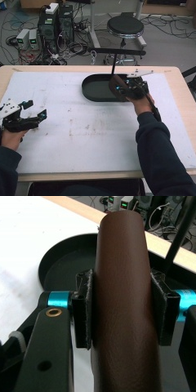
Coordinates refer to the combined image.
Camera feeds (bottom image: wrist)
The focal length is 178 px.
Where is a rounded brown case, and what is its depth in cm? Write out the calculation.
Position in the image: (123, 302)
Opposite edges: (95, 303), (149, 300)
Apparent size = √((149 - 95)² + (303 - 300)²) = 54 px
Real size ≈ 2.9 cm
Distance from the camera = focal length · real size / apparent size = 178 · 2.9 / 54 = 9.6 cm
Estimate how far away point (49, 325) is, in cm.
6.7
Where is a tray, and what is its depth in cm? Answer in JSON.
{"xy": [62, 261], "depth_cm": 28.3}
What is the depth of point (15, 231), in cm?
33.0
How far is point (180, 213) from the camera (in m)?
1.459
